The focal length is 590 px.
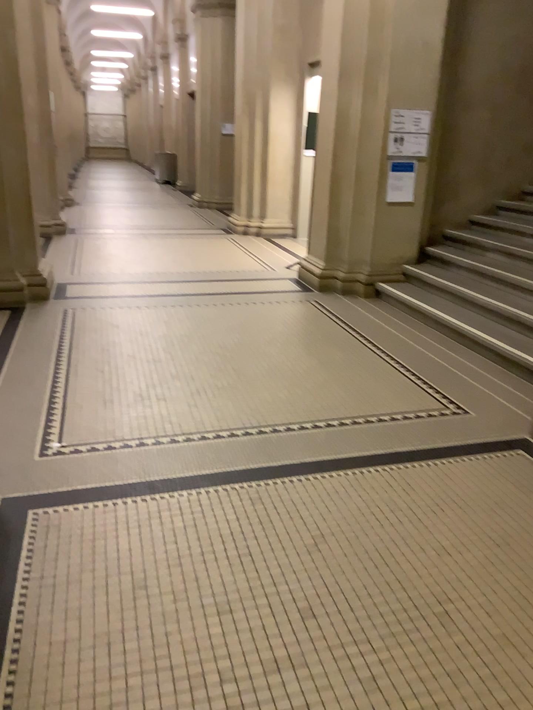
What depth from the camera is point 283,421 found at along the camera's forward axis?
333 centimetres

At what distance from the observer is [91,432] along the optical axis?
3123mm

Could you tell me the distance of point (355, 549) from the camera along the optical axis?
7.56ft

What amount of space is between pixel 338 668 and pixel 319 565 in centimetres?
46

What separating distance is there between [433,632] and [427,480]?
0.97m

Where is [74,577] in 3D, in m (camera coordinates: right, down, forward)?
(-0.68, 0.82, 2.10)

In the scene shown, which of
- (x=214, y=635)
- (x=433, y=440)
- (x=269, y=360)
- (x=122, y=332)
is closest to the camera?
(x=214, y=635)

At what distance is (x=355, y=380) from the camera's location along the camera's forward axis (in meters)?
3.94

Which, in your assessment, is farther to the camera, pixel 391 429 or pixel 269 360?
pixel 269 360

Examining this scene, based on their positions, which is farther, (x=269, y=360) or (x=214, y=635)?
(x=269, y=360)

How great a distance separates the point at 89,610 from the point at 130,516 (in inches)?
20.8

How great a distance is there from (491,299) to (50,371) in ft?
11.6

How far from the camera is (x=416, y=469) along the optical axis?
291 cm

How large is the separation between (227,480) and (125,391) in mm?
1180

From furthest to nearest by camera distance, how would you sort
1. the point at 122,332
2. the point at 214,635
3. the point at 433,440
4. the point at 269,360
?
the point at 122,332, the point at 269,360, the point at 433,440, the point at 214,635

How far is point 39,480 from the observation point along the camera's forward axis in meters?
2.70

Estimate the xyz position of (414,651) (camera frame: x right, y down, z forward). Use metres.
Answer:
(0.46, 0.95, 1.84)

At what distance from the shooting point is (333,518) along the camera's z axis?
249 cm

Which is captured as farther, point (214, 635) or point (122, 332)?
point (122, 332)

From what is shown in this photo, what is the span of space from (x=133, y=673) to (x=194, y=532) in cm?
68

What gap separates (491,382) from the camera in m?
3.94

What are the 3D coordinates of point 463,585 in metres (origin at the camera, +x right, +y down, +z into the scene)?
(0.72, 0.86, 2.13)

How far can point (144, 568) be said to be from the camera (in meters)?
2.15
